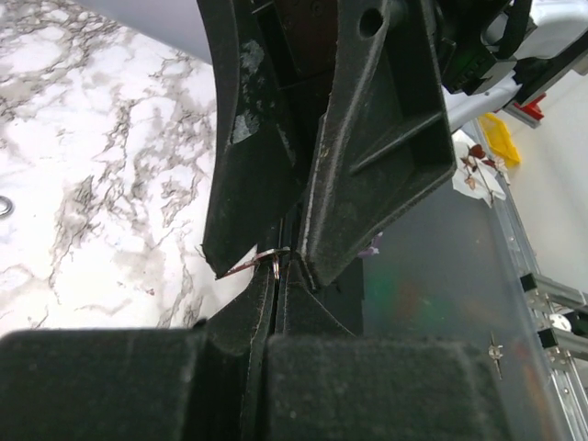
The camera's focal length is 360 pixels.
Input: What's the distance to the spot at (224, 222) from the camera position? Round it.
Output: 14 centimetres
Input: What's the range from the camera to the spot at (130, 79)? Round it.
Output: 51 centimetres
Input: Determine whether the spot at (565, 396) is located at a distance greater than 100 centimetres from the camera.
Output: no
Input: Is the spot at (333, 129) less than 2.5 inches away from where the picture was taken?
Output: no
